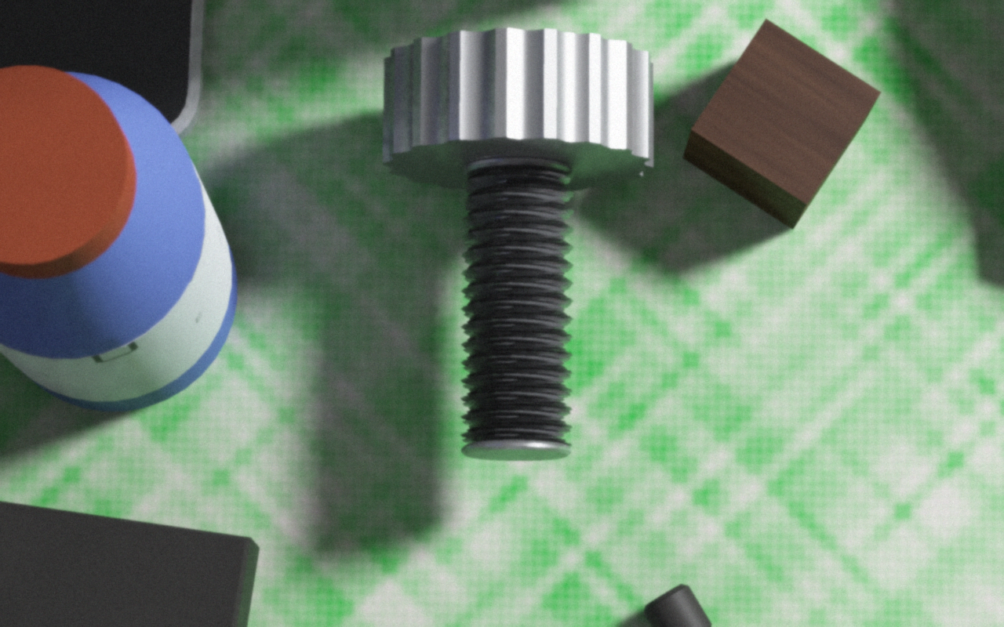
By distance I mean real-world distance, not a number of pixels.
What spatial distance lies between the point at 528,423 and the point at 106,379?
0.238 feet

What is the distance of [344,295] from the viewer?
22.15 inches

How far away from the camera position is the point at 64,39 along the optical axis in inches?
22.11

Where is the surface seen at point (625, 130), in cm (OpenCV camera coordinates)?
(2.1, -3.2, 52.8)

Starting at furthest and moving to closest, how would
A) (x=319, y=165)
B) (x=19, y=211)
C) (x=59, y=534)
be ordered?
(x=319, y=165) → (x=59, y=534) → (x=19, y=211)

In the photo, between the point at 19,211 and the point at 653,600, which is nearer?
the point at 19,211

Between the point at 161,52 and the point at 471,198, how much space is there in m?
0.07

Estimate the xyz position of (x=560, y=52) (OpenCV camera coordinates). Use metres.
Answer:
(0.010, -0.045, 0.523)

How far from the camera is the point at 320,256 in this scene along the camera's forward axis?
564mm

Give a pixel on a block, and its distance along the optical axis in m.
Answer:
[780,123], 0.543 m

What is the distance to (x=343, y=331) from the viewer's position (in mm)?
562

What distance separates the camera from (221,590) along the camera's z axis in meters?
0.53

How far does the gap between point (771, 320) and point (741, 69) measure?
49 millimetres

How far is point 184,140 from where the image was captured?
0.57 meters

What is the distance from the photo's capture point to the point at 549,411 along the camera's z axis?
531 millimetres

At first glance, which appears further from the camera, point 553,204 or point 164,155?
point 553,204

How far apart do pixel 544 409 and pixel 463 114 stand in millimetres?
53

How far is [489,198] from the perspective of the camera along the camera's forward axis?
1.760ft
